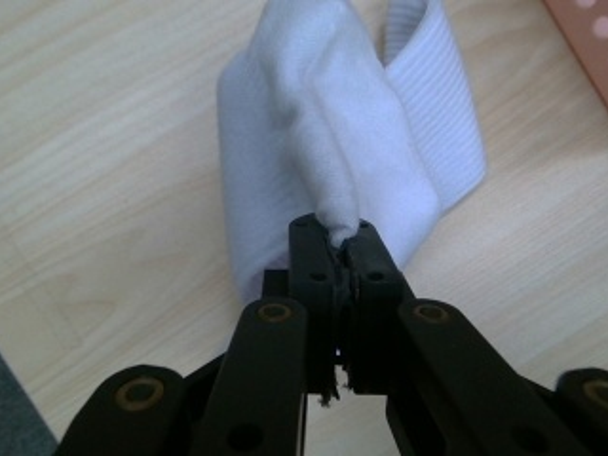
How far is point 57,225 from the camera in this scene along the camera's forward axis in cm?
19.0

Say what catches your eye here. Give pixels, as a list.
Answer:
- pale blue cloth (346, 143)

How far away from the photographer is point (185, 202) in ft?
0.631

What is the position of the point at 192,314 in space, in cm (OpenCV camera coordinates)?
(-5.3, 4.1, 19.4)

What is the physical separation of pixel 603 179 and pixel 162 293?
0.218 metres

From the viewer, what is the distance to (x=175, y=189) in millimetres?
192

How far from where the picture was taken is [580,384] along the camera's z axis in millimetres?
59

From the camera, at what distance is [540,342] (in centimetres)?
20.3

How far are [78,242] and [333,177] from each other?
0.449 ft

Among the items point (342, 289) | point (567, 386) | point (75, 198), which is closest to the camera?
point (567, 386)

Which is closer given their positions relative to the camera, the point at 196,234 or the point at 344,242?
the point at 344,242

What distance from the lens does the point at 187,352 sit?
0.640 feet

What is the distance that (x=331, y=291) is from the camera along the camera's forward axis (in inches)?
3.30

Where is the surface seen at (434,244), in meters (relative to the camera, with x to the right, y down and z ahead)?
(0.062, 0.008, 0.198)

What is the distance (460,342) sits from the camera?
0.066 meters

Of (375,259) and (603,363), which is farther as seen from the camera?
(603,363)

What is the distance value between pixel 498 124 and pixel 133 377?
0.195 metres

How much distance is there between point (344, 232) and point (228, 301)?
0.103 metres
